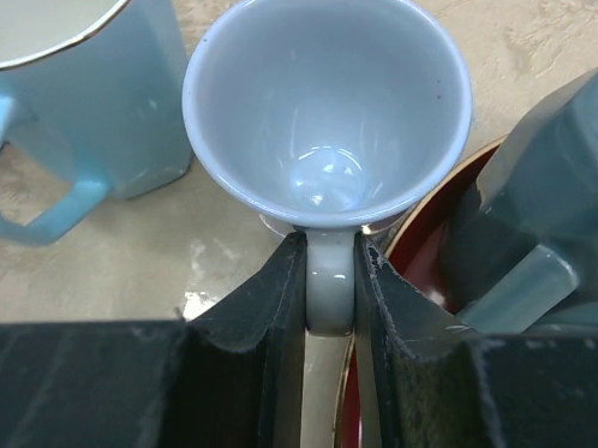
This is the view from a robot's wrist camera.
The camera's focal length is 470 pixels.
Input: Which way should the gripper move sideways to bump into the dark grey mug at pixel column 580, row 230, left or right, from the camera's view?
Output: Right
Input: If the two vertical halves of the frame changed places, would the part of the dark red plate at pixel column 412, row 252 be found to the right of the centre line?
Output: No
